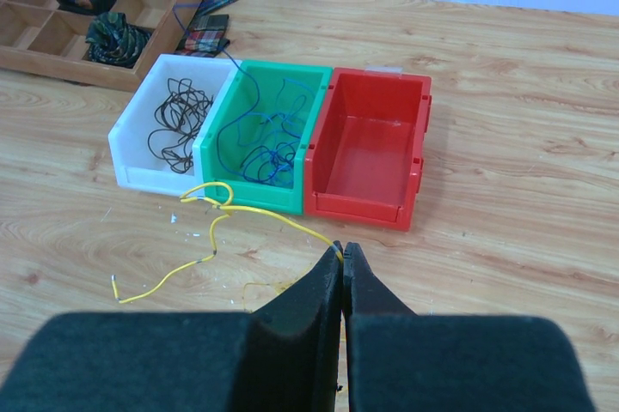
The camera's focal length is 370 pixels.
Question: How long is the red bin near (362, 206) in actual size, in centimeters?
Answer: Around 18.2 centimeters

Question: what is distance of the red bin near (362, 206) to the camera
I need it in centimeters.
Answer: Around 40.1 centimeters

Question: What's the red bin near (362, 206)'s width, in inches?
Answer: Around 4.7 inches

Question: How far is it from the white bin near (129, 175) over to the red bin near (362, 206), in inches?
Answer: Around 11.5 inches

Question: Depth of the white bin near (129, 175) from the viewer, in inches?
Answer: Around 17.7 inches

